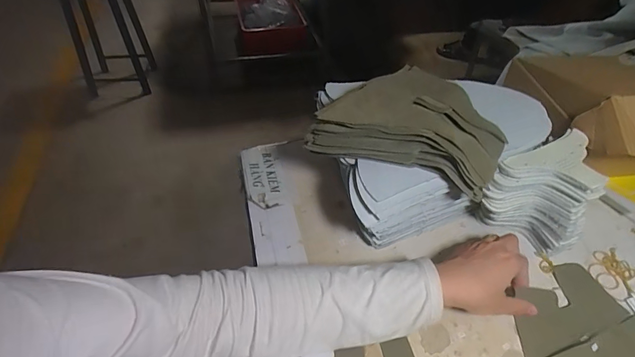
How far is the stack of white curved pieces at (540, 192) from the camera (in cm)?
45.8
